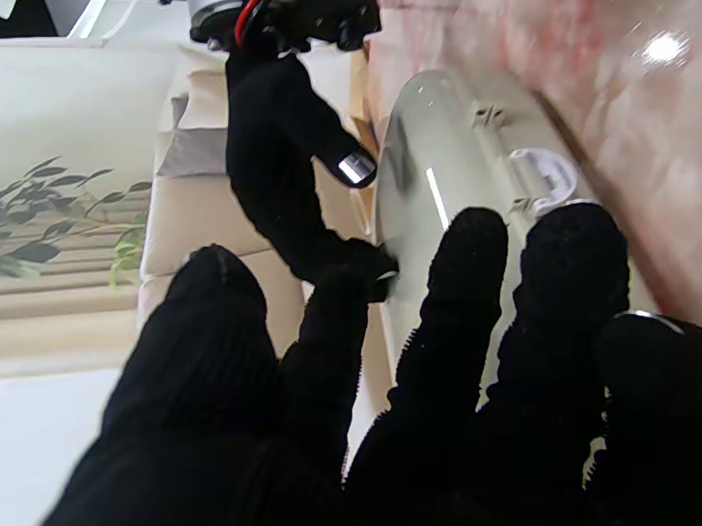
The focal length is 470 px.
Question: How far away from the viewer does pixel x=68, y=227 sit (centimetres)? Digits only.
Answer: 76.8

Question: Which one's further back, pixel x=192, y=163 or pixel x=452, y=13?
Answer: pixel x=192, y=163

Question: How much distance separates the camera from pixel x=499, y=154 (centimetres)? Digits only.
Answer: 22.0

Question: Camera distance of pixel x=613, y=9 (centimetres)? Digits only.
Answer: 23.9

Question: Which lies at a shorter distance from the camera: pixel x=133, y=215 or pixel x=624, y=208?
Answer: pixel x=624, y=208

